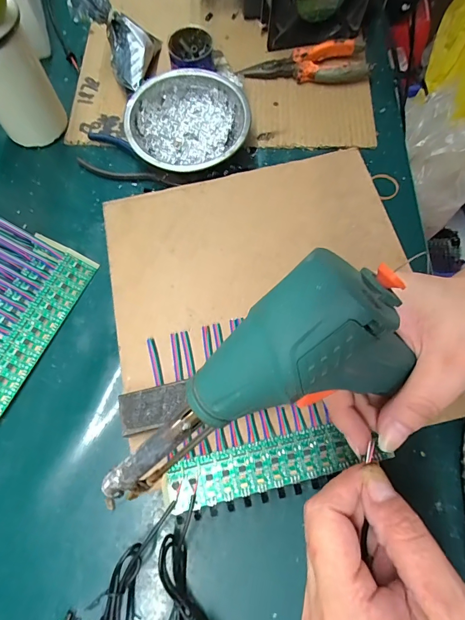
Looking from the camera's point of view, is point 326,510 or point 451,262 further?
point 451,262

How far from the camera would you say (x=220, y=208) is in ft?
1.11

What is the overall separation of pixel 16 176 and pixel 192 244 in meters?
0.23

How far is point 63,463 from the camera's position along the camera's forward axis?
29.3 cm

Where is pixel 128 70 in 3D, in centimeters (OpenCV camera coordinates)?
(-12.0, -27.9, 41.9)

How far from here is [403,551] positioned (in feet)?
0.51

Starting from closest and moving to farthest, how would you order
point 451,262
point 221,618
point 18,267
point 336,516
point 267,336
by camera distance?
point 267,336 < point 336,516 < point 221,618 < point 18,267 < point 451,262

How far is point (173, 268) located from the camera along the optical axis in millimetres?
316

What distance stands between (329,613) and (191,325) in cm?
20.2

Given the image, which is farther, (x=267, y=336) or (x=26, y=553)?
(x=26, y=553)

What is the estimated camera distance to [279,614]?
258mm

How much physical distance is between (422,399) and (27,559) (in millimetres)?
303

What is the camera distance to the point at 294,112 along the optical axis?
418 millimetres

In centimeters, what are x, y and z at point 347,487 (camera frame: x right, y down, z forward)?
(5.6, 8.6, 17.4)

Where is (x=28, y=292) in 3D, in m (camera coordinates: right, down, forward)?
(-0.186, -0.016, 0.329)

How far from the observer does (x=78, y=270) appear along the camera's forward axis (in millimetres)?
350

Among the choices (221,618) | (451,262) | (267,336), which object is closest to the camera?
(267,336)

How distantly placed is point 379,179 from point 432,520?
327mm

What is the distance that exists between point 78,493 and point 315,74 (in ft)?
1.64

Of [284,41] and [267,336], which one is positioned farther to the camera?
[284,41]

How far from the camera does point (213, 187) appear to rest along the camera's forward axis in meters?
0.34

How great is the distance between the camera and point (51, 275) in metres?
0.34

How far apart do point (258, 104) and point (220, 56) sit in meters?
0.09
